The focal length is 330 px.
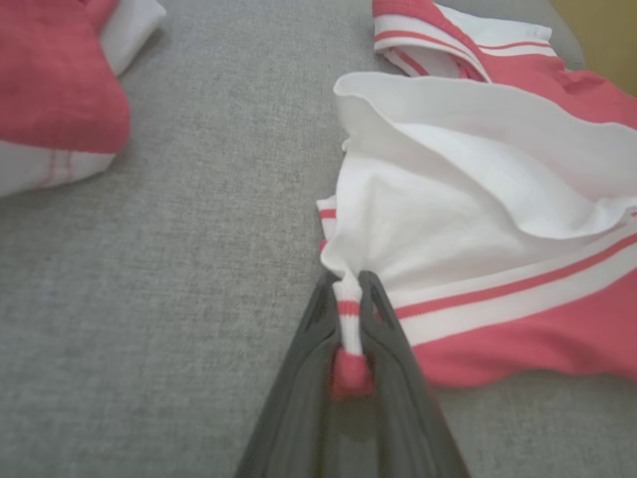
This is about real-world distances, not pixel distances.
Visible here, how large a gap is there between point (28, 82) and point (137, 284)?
5.6 cm

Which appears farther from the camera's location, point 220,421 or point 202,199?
point 202,199

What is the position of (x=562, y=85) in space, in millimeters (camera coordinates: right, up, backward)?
(183, 116, -227)

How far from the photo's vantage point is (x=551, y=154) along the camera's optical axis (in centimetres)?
11.5

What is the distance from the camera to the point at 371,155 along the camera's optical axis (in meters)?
0.119

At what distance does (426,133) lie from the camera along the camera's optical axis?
11.5 cm

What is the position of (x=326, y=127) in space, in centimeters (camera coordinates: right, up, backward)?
(0.4, 4.9, -14.3)

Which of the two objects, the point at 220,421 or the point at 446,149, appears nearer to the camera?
the point at 220,421

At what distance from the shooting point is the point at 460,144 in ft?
0.378

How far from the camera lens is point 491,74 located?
7.84 inches

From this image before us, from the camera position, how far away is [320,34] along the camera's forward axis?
0.626ft

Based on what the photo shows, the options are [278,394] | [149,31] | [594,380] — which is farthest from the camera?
[149,31]

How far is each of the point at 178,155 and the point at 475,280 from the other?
112mm

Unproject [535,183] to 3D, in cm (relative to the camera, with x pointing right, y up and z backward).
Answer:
(8.0, 2.1, -11.3)

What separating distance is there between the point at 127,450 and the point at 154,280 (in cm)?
4.2

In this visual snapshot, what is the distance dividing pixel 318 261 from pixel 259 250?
19 mm

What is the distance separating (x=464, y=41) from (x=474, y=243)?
12.2 cm

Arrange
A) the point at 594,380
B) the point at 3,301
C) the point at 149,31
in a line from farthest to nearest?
the point at 149,31 → the point at 594,380 → the point at 3,301

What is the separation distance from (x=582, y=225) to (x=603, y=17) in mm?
711

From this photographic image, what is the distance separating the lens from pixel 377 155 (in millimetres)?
119

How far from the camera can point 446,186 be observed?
0.366ft

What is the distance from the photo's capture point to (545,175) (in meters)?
0.116

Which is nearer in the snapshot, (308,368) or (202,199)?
(308,368)
